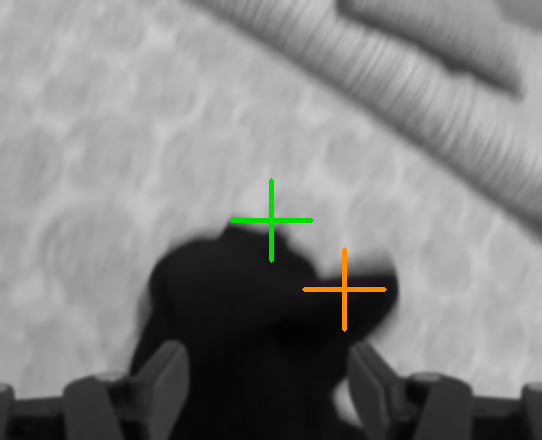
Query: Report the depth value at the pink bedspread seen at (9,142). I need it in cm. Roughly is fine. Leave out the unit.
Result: 57
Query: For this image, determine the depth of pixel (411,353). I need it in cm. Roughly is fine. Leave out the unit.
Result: 65
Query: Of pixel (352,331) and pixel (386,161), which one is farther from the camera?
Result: pixel (386,161)
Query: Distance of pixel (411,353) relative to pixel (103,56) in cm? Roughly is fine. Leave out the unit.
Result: 59
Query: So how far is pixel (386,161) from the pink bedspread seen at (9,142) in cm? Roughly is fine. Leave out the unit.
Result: 56
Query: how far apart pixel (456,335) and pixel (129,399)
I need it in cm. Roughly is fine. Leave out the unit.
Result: 68
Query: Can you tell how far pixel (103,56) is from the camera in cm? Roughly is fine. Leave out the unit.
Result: 71
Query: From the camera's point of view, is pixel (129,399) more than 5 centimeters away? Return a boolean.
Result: true
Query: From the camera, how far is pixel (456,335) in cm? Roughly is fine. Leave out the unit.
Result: 70
